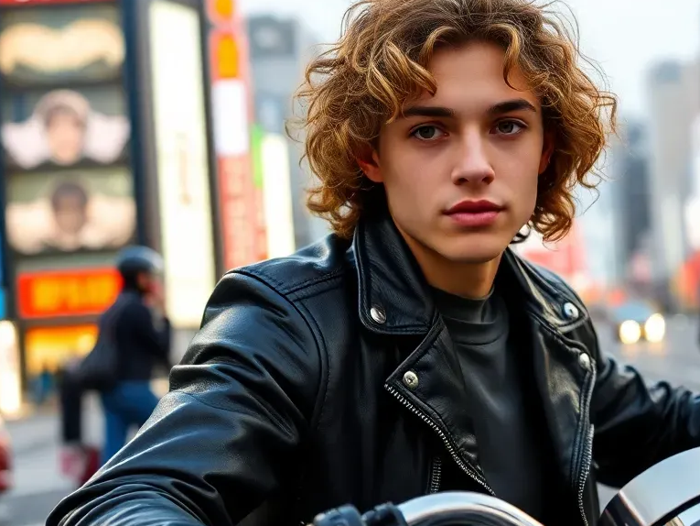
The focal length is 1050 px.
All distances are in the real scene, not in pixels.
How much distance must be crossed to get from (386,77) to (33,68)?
38.7 meters

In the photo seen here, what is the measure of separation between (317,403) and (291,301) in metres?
0.15

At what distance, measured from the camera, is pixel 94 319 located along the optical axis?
3642 cm

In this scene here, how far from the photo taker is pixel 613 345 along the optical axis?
28933 millimetres

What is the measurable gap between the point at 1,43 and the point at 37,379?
42.0 feet

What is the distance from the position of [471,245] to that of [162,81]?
40573 millimetres

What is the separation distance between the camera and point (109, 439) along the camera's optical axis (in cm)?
664

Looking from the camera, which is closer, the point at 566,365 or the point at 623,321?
the point at 566,365

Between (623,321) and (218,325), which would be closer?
(218,325)

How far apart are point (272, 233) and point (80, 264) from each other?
19.4 metres

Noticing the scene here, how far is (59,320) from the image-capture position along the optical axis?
36604 mm

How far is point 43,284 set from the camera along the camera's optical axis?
37462 millimetres

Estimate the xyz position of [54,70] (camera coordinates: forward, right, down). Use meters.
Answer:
(38.10, -10.28, -6.75)

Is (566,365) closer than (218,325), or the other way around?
(218,325)

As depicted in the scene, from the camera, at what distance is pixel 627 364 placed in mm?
2136

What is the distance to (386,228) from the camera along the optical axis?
177cm

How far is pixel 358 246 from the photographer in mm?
1747

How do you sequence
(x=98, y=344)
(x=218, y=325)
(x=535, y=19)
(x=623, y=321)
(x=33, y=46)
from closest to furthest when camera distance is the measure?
(x=218, y=325) → (x=535, y=19) → (x=98, y=344) → (x=623, y=321) → (x=33, y=46)

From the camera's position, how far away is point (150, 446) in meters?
1.31

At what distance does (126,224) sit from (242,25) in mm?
12802

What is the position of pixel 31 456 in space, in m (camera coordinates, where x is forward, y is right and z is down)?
(13.47, -3.90, 2.39)

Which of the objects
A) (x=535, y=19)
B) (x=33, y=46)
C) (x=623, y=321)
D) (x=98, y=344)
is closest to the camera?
(x=535, y=19)

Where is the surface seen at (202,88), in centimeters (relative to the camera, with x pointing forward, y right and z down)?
(4373, -595, -711)
